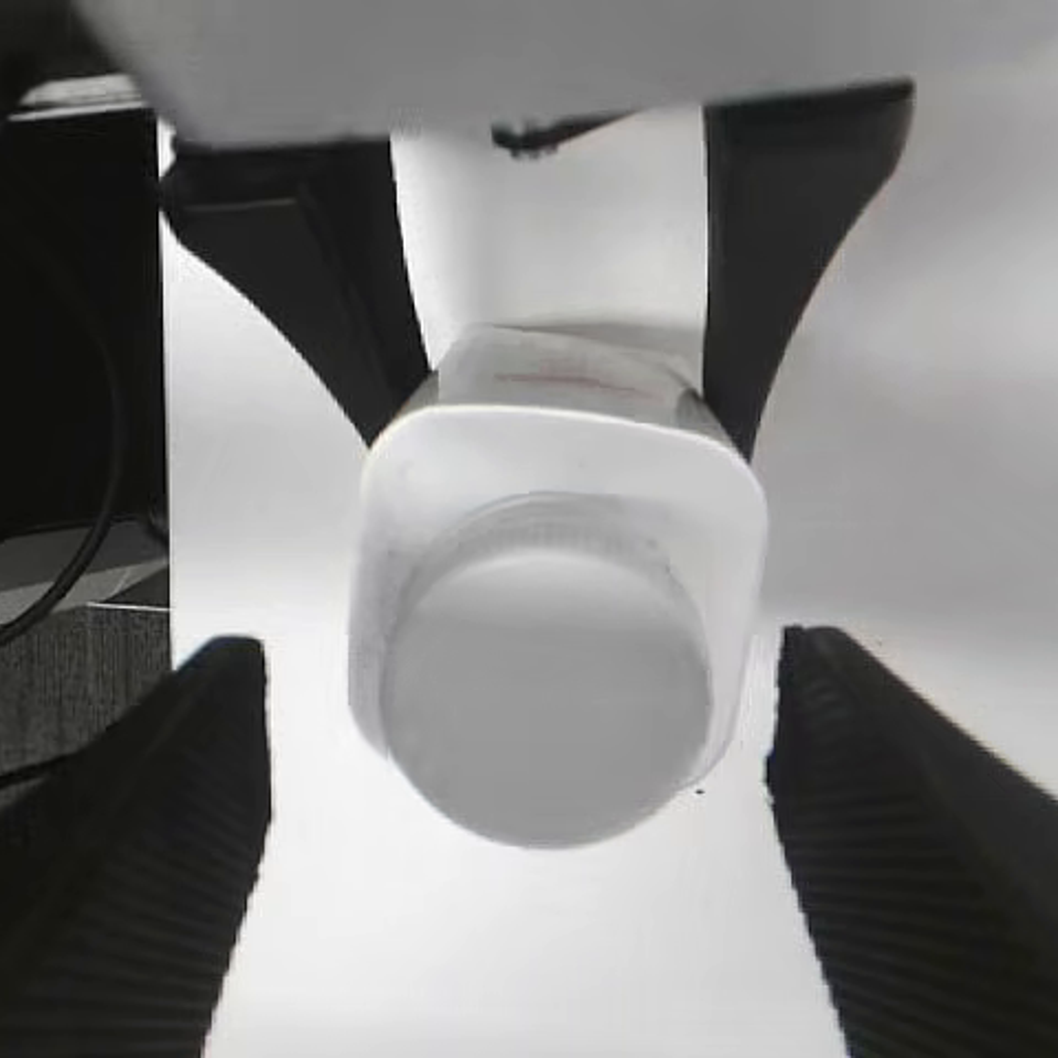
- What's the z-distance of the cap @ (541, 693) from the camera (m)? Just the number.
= 0.123
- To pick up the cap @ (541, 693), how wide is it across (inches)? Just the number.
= 1.5
